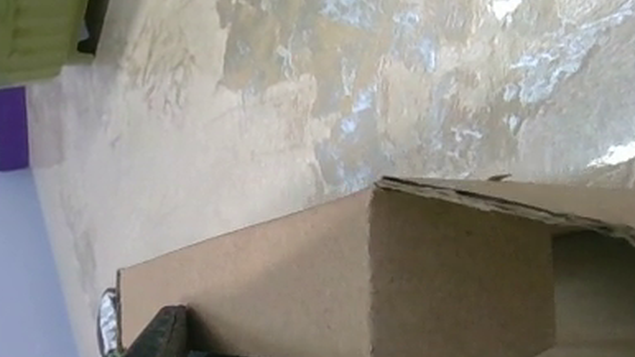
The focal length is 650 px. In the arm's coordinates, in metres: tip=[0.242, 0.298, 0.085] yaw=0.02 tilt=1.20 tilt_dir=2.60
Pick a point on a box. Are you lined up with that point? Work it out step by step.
Box: pixel (492, 311)
Going straight down, the gripper lands at: (463, 273)
Gap right in the picture ~ 0.058 m
Gap up in the picture ~ 0.025 m (measured in the arm's xy plane; from this camera angle, the point appears below the landing spot)
Picture right, in the arm's axes = (cos(yaw), sin(yaw)) = (cos(0.02), sin(0.02)) = (1.000, 0.020)
Picture up, in the arm's axes = (-sin(yaw), cos(yaw)) = (-0.020, 1.000)
Move = gap right * picture right + gap up * picture up = 0.058 * (1.000, 0.020) + 0.025 * (-0.020, 1.000) = (0.058, 0.026) m
New position = tip + move = (0.242, 0.298) + (0.058, 0.026) = (0.300, 0.324) m
Distance to move = sqrt(0.058**2 + 0.026**2) = 0.064 m
Lined up (within 0.02 m)? 0.064 >= 0.02, so no
